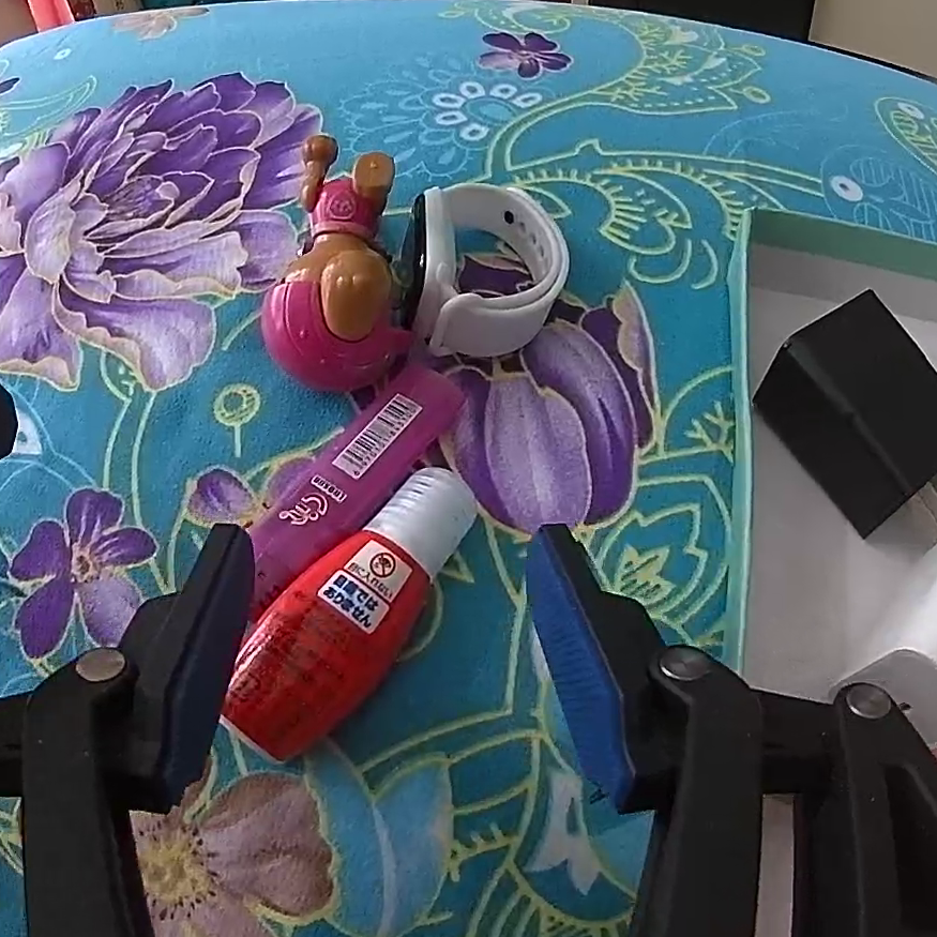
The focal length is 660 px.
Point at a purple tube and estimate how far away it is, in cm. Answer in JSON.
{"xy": [372, 458], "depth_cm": 16.0}
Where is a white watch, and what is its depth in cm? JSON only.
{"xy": [461, 323], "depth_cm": 17.1}
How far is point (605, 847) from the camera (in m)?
0.10
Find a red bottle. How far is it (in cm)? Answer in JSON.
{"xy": [318, 652], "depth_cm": 12.3}
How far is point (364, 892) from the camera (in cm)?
10.2
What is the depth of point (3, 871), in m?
0.10
